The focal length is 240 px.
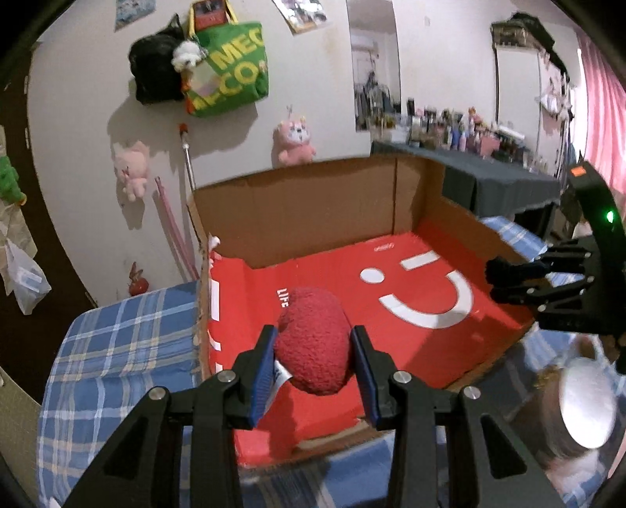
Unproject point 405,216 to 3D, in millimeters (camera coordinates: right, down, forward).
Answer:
(154, -92, 374)

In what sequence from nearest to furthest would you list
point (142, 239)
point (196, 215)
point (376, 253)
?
point (196, 215) → point (376, 253) → point (142, 239)

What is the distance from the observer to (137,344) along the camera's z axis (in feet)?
0.79

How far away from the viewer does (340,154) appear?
3.674 feet

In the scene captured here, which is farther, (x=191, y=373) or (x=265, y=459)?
(x=191, y=373)

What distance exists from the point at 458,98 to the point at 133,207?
2029 mm

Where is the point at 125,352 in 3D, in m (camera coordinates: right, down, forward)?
(-0.245, 0.106, 0.228)

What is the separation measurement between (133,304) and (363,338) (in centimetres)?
36.9

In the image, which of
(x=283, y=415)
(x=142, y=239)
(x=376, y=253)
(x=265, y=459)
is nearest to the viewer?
(x=265, y=459)

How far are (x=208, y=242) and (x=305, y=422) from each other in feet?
0.74

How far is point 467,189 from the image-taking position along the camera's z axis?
660 millimetres

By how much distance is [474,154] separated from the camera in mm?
994

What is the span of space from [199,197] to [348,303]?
0.22 metres

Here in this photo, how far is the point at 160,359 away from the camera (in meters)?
0.22

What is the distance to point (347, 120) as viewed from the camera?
3.340 feet

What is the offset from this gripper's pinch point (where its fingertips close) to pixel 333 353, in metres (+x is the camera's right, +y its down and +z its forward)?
(0.009, 0.001, -0.031)

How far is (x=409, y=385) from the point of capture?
0.225 ft

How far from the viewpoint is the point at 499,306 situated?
0.24m

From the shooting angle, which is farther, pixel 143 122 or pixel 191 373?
pixel 143 122

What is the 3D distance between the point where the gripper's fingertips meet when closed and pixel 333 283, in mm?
179

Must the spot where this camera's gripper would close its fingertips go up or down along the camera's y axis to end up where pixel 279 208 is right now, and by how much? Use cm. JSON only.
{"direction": "up", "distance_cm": 11.6}

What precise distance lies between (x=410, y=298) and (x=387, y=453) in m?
0.18

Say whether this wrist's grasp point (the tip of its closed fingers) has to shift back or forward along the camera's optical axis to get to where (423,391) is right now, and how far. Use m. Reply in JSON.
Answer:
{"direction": "back", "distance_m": 0.066}

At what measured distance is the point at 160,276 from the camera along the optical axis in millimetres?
1161

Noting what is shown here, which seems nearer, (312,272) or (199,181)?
(312,272)

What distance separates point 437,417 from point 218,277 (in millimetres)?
267

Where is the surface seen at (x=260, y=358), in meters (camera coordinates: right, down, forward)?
(-0.020, 0.033, 0.086)
